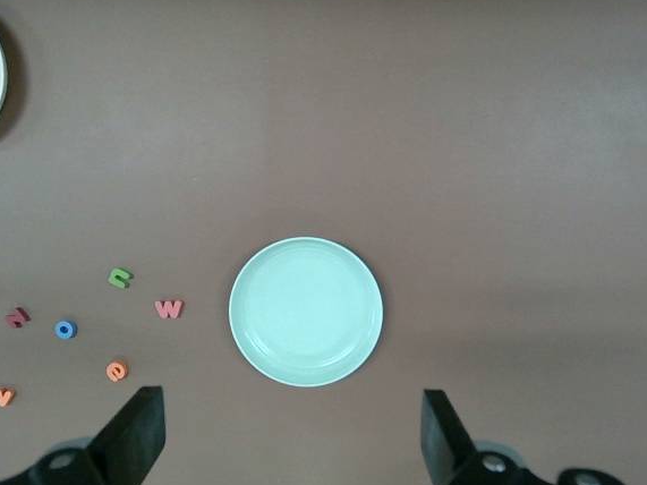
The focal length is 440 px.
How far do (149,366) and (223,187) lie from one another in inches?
10.73

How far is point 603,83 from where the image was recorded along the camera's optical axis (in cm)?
53.2

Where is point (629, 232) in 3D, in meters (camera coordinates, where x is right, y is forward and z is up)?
(0.390, 0.551, 0.012)

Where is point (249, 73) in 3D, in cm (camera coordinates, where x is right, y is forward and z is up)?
(-9.3, 55.3, 21.5)

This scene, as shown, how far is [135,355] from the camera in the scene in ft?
2.00

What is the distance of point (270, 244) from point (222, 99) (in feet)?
0.64

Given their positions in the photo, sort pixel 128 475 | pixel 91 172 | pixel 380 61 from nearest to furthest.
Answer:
pixel 128 475 → pixel 380 61 → pixel 91 172

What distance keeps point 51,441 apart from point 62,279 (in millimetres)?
242

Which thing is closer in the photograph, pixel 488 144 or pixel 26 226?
pixel 488 144

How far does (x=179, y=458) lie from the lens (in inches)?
24.67

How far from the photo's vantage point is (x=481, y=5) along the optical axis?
529 mm

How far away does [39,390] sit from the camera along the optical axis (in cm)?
62.4

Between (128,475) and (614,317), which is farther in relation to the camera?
(614,317)

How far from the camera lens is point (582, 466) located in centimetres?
58.9

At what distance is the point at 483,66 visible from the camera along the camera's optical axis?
537 millimetres

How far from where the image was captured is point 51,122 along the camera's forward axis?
1.887ft

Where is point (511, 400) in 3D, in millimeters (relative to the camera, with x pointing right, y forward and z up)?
(253, 586, -213)

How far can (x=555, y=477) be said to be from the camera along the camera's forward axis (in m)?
0.59

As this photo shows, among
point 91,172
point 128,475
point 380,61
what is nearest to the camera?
point 128,475

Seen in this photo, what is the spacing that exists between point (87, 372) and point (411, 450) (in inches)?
18.38

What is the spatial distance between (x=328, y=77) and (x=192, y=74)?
0.17 metres

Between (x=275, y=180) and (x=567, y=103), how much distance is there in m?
0.38

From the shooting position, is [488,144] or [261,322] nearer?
[488,144]
